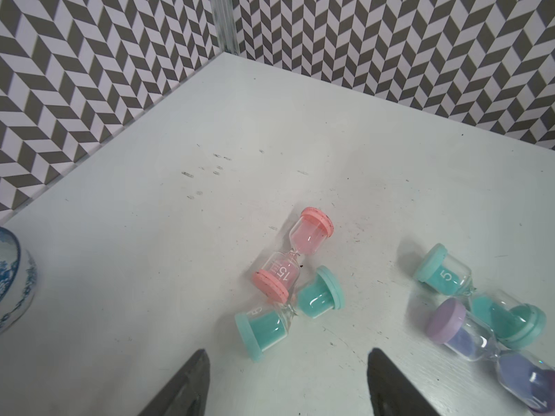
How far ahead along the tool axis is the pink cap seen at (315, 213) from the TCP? 0.179 meters.
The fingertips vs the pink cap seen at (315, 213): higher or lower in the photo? Lower.
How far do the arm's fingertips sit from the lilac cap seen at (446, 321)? 0.197 meters.
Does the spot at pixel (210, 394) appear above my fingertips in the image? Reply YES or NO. NO.
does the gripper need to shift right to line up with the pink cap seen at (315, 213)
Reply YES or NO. YES.
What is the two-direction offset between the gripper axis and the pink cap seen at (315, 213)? Right: 0.048 meters / down: 0.027 meters.
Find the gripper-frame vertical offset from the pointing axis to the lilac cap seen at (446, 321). Down: 0.084 meters.
